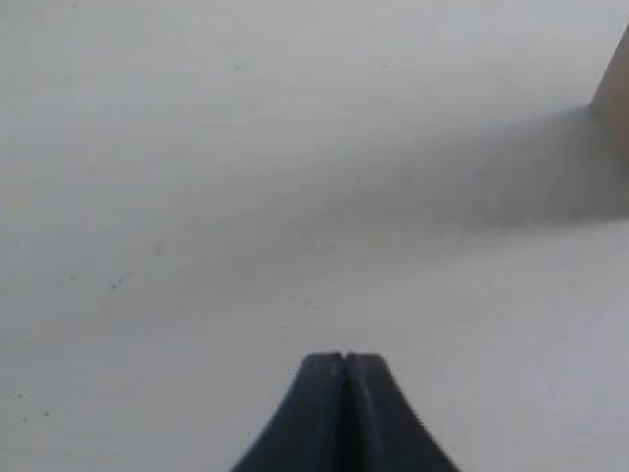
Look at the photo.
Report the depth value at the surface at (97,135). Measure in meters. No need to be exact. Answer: Approx. 0.40 meters
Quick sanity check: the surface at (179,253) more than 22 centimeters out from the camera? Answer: Yes
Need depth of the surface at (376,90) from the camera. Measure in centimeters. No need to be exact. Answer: Approx. 41 centimeters
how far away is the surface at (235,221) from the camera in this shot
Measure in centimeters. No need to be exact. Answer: Approx. 37 centimeters
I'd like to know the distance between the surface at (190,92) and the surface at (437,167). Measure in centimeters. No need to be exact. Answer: Approx. 15 centimeters
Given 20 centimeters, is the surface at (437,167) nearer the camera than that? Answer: No
